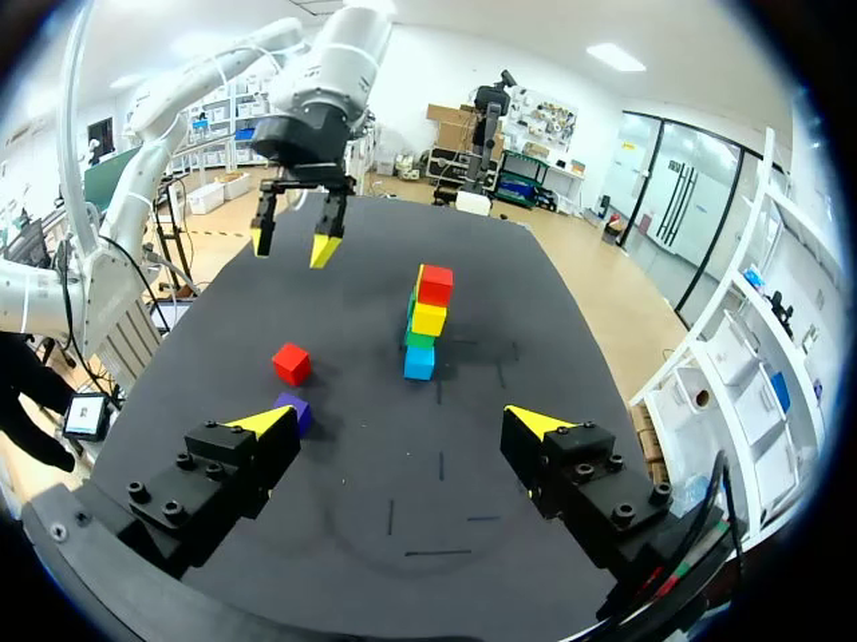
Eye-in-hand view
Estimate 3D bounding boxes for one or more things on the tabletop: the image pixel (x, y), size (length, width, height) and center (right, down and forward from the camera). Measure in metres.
- blue cube: [419, 363], [0.030, 0.022, 0.031], [-0.012, 0.052, 0.321] m

